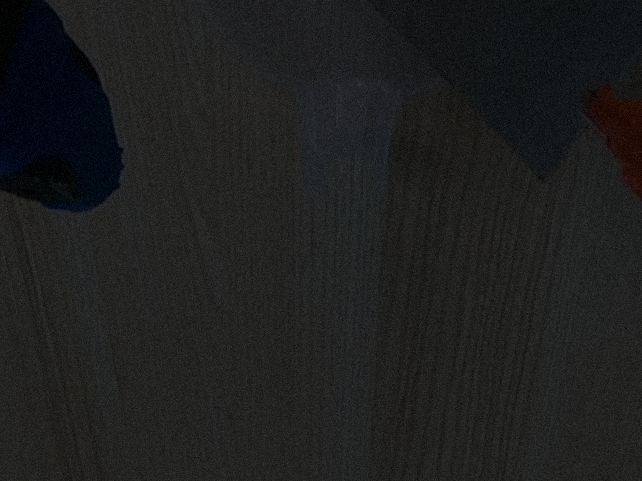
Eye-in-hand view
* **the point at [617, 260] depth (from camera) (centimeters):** 31.1
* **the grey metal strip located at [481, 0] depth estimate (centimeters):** 18.0
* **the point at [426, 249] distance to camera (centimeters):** 32.2
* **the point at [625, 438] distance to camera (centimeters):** 36.0
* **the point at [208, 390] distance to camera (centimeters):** 38.3
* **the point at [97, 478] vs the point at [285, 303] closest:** point at [285, 303]
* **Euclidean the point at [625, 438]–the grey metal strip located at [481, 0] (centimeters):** 27.0
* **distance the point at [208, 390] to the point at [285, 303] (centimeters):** 7.5
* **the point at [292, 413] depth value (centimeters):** 38.3
